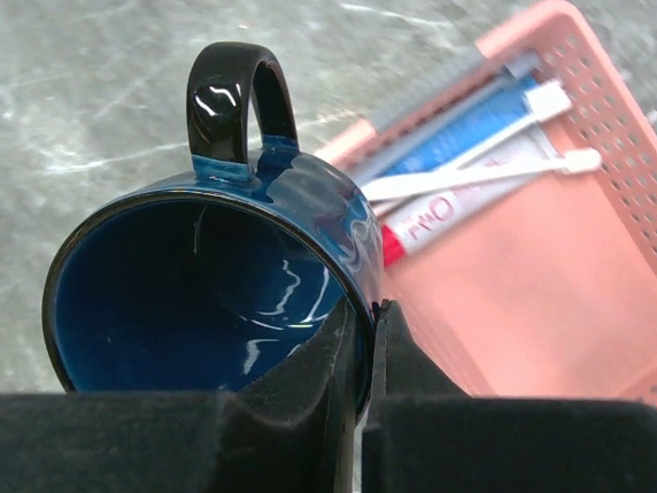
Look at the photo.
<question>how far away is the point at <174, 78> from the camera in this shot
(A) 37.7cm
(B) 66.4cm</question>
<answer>A</answer>
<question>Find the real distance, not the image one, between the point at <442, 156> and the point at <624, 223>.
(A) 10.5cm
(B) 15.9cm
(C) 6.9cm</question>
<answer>B</answer>
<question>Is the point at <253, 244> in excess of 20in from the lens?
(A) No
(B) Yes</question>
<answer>A</answer>
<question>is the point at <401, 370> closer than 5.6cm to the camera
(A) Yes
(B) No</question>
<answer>B</answer>
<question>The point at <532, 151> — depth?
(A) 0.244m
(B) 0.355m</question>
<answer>B</answer>
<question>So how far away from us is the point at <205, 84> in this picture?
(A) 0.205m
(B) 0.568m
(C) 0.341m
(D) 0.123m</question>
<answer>D</answer>
